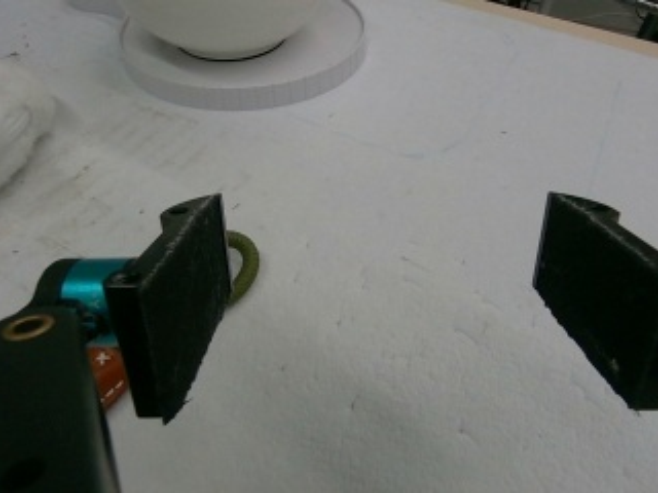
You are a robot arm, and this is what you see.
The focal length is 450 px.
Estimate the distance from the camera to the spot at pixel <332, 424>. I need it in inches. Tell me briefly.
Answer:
Looks like 5.9 inches.
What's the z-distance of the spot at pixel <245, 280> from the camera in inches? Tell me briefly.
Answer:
7.2 inches from the camera.
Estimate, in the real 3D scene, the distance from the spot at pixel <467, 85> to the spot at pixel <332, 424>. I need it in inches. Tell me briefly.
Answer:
I'd say 9.1 inches.
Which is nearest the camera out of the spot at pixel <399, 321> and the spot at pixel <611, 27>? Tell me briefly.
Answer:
Going with the spot at pixel <399, 321>.
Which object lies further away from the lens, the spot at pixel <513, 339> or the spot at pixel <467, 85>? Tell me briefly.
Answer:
I think the spot at pixel <467, 85>.
